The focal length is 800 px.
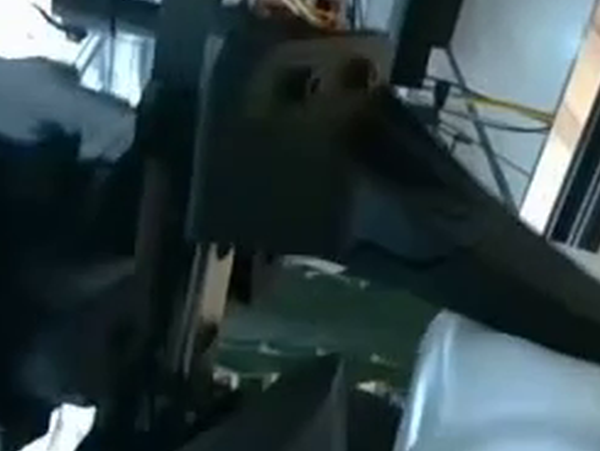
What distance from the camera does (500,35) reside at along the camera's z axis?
3.080 m

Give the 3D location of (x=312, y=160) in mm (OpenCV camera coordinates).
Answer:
(2, -10, 122)

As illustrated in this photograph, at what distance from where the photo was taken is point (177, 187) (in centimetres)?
13.7

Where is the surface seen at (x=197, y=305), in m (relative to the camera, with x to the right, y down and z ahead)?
(-0.018, 0.015, 0.149)

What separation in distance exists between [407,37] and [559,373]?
846 mm

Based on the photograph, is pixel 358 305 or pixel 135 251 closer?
pixel 135 251

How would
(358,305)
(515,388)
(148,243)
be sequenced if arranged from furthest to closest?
(358,305) > (148,243) > (515,388)

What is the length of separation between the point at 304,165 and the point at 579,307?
4.6 cm

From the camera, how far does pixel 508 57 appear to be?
9.637 feet

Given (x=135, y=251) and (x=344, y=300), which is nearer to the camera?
(x=135, y=251)

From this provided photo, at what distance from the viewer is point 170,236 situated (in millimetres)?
140

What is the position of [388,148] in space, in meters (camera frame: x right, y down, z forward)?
(0.015, -0.013, 0.129)

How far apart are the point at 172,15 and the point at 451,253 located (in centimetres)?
5.7

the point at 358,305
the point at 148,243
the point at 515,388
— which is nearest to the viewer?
the point at 515,388

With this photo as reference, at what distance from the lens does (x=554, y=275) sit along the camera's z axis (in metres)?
0.116

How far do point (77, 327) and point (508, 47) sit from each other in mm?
3015

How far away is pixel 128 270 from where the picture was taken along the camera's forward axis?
0.141 metres

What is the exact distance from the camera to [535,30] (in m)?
2.709

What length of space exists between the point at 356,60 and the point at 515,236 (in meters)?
0.040

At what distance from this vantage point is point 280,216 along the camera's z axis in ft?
0.403

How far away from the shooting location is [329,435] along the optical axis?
0.303ft

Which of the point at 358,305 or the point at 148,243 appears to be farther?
the point at 358,305

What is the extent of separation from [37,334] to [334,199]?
5.8 cm
